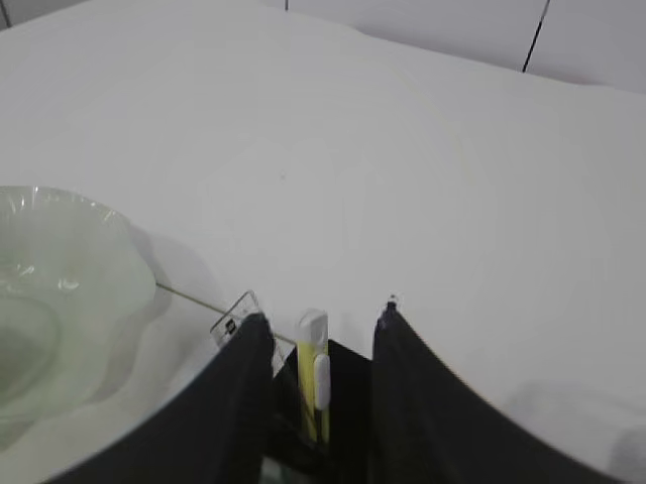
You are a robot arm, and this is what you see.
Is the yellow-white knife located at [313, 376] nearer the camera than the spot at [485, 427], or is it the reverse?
spot at [485, 427]
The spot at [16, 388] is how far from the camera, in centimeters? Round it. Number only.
30
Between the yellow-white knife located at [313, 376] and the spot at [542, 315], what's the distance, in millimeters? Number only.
231
